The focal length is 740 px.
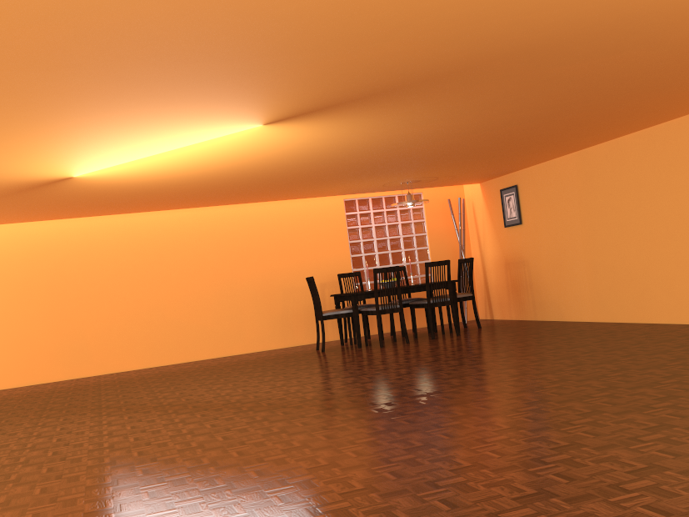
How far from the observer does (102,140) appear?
14.3 feet

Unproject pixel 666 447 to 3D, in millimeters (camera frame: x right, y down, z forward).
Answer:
(1139, 668, 2618)

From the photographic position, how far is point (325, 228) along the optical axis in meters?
9.08

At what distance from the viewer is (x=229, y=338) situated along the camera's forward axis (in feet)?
28.3

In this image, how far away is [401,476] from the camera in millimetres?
2637

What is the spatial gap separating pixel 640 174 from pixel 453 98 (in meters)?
2.98

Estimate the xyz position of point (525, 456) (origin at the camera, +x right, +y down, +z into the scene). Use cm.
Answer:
(67, 73, 271)

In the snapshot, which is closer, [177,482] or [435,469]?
[435,469]

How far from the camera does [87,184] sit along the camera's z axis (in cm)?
580

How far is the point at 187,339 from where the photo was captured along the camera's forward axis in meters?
8.46

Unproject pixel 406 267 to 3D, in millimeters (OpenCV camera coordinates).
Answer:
(792, 113, 9404)

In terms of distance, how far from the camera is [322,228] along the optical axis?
9.07 m

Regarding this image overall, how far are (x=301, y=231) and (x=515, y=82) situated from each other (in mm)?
5033

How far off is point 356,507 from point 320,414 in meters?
1.74

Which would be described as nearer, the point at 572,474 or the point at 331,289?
the point at 572,474

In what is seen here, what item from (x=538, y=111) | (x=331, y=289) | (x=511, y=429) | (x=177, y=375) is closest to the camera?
(x=511, y=429)

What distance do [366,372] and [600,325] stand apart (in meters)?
2.66

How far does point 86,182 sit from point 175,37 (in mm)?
3190

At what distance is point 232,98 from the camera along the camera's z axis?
12.5 ft

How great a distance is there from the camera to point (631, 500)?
2.11 m

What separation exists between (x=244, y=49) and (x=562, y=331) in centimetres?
483

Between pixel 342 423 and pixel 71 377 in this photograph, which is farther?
pixel 71 377

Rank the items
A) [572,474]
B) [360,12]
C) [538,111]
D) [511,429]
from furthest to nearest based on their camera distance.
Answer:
[538,111] > [511,429] > [360,12] > [572,474]
